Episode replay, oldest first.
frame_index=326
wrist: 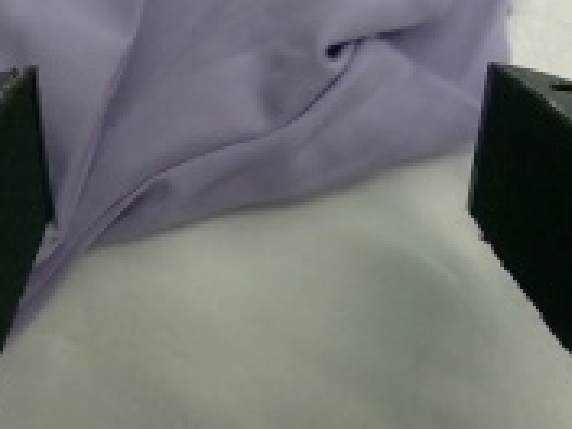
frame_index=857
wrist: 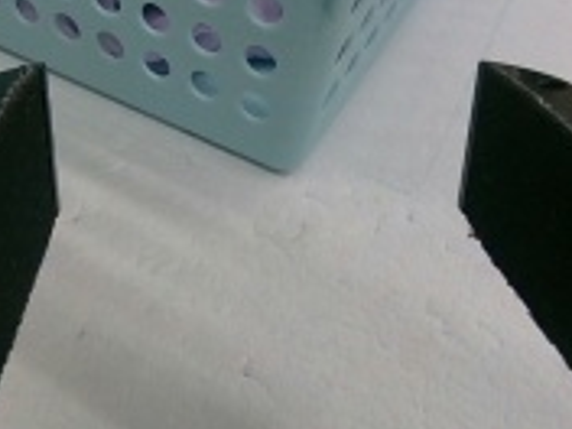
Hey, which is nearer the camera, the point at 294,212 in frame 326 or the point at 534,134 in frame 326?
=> point at 534,134 in frame 326
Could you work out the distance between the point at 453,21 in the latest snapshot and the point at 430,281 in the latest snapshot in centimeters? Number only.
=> 11.7
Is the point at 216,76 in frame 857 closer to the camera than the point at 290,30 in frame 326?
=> No.
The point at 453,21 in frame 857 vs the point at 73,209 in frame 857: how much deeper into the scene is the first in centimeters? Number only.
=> 7.8
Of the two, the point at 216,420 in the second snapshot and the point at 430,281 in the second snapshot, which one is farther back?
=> point at 430,281 in the second snapshot
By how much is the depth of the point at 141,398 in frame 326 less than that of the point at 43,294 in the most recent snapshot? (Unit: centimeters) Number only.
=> 6.1
